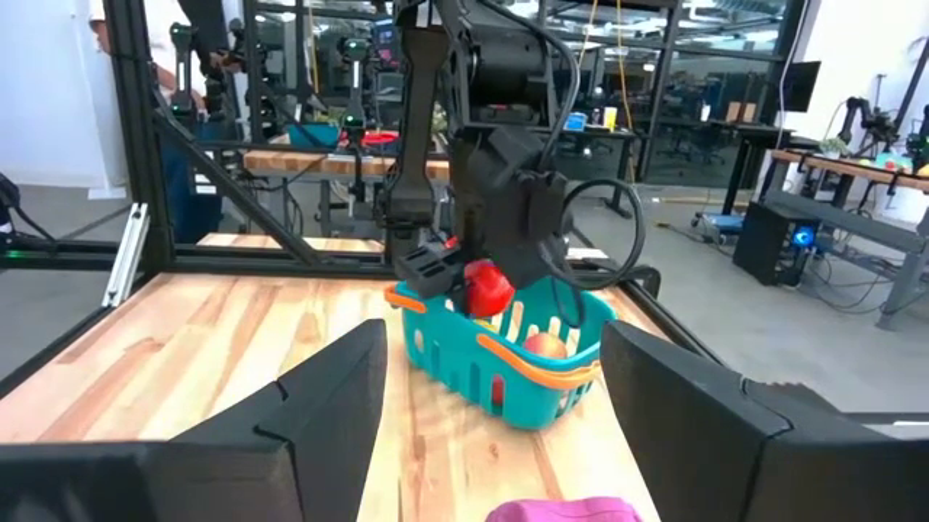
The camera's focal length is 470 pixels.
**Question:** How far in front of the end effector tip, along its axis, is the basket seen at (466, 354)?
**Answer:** 29.4 cm forward.

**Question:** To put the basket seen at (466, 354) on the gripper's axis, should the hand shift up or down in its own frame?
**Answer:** Down.

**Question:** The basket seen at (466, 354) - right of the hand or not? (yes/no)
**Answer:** no

